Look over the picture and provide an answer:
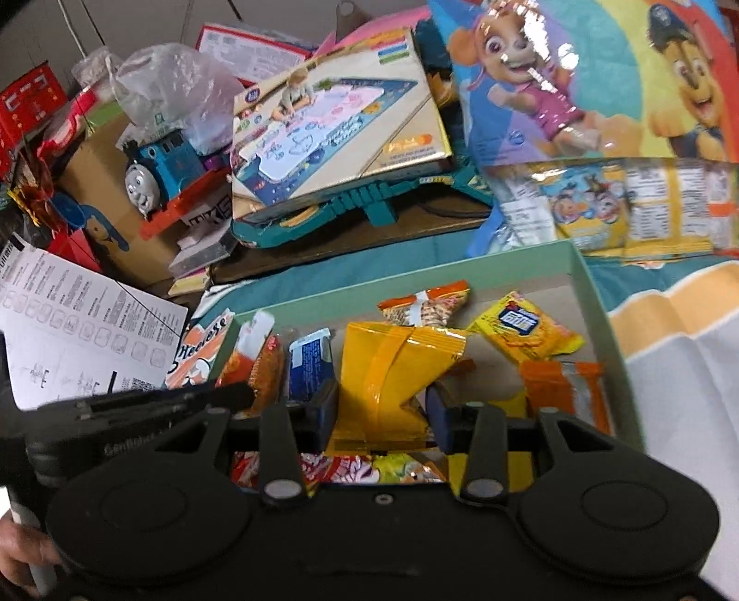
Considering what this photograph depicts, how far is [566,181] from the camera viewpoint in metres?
0.276

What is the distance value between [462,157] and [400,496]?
0.427m

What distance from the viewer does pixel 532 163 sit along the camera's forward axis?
0.282 meters

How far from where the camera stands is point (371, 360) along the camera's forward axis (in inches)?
5.39

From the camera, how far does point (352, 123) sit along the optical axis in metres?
0.393

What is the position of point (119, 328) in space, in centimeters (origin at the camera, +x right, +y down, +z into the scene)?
(-54.4, 5.1, 55.2)

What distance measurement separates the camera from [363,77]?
386 mm

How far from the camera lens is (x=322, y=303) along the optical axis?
353 mm

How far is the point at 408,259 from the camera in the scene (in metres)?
0.414

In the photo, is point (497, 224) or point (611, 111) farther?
point (497, 224)

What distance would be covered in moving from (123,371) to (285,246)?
41.0 cm

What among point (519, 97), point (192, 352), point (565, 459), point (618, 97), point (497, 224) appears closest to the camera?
point (565, 459)

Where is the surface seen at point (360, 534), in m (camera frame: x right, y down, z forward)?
(-0.004, 0.036, 0.045)

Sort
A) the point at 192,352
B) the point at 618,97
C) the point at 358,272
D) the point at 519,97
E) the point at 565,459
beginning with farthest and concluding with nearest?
1. the point at 192,352
2. the point at 358,272
3. the point at 519,97
4. the point at 618,97
5. the point at 565,459

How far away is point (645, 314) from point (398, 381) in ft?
0.799

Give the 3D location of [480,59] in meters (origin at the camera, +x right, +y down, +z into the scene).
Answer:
(0.096, -0.240, 0.262)

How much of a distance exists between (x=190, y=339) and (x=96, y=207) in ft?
1.346

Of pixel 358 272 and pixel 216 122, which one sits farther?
pixel 216 122

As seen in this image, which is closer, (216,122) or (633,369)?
(633,369)

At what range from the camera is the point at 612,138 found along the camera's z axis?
221mm

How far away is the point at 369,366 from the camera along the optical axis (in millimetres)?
136

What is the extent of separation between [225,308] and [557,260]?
48.1 cm

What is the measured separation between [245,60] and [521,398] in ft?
2.466
